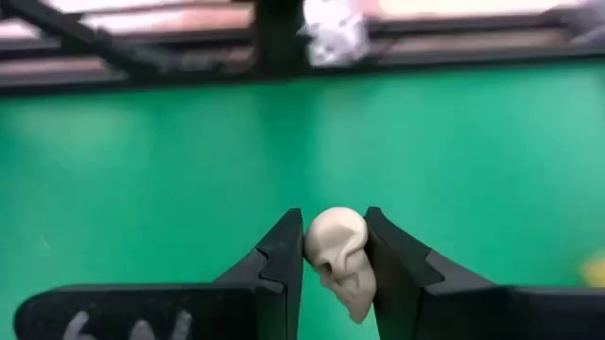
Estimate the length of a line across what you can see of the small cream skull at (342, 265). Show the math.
Actual size ~ 1.6 cm
Opposite edges: (315, 270), (369, 261)
Size in the image = sqrt((369 - 315)**2 + (270 - 261)**2) = 55 px
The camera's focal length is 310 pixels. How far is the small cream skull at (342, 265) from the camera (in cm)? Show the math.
Depth = focal length * actual size / size in the image = 310 * 1.6 / 55 = 9.0 cm
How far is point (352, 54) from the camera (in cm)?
31.2
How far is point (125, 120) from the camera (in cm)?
29.0
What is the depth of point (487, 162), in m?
0.275
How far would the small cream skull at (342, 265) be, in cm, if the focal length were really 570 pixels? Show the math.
Depth = focal length * actual size / size in the image = 570 * 1.6 / 55 = 16.6 cm
